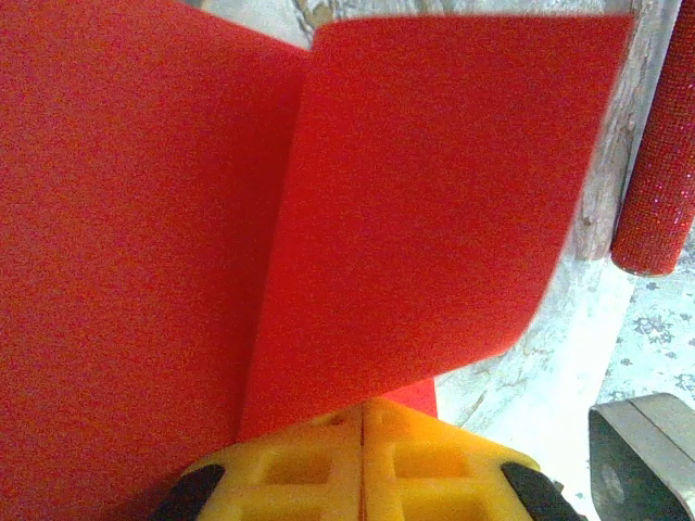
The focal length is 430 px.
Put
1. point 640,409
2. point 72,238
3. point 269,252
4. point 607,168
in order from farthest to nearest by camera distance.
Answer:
point 607,168 → point 640,409 → point 269,252 → point 72,238

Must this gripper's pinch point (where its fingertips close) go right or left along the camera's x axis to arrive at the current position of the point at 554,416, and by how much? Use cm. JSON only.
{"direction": "right", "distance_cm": 15.3}

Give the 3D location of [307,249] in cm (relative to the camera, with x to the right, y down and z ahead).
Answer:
(-0.7, -0.2, 6.6)

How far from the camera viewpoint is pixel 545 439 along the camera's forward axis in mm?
323

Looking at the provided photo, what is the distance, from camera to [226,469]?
62mm

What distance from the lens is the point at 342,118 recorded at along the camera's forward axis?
6.2 centimetres

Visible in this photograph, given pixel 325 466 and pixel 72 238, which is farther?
pixel 325 466

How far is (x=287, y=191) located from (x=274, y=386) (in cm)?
3.2

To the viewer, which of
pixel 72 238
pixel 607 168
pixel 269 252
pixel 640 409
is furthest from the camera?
pixel 607 168

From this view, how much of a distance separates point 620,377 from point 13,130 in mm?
747

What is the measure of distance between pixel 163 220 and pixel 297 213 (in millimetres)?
20

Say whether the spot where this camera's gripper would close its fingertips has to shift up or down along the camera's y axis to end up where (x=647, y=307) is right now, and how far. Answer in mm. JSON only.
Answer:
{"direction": "down", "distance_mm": 31}

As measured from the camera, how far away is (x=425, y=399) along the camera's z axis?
0.366 ft

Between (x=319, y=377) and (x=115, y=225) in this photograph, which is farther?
(x=319, y=377)

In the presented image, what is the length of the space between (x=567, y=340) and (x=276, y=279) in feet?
0.861

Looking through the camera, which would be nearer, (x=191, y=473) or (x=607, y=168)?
(x=191, y=473)

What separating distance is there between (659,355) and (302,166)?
701 millimetres

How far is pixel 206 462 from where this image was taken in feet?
0.210

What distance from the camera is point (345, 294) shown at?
0.225 feet

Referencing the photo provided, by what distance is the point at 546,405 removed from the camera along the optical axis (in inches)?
11.31

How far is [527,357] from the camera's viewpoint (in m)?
0.207

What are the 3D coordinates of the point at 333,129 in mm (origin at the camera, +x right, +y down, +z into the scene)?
(-3, -19, 62)

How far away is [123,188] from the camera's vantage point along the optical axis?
0.047 m

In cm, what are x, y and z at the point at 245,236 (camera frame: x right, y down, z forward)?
(-1.5, -0.4, 6.0)

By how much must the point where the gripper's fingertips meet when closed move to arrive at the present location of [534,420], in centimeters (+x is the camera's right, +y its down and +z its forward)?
(11.4, 6.6, 17.5)

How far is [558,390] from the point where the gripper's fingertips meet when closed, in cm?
26.5

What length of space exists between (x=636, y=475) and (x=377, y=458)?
8.3 cm
